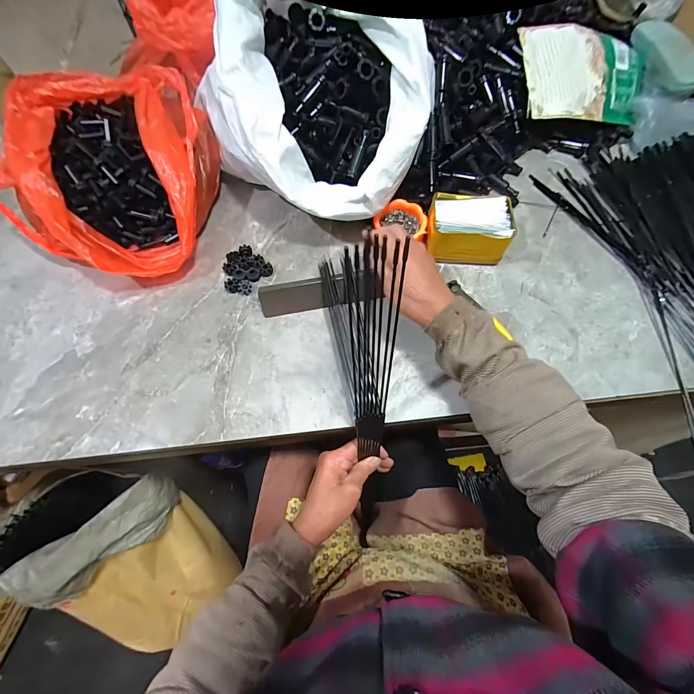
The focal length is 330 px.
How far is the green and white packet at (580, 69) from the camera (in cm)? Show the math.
Edges: (524, 73), (642, 73)
Real size ≈ 19.8 cm
Apparent size = 642 - 524 = 118 px
Distance = focal length · real size / apparent size = 330 · 19.8 / 118 = 55.4 cm
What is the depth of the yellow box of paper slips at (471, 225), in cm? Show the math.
Edges: (427, 229), (516, 229)
Real size ≈ 12.7 cm
Apparent size = 516 - 427 = 89 px
Distance = focal length · real size / apparent size = 330 · 12.7 / 89 = 47.1 cm
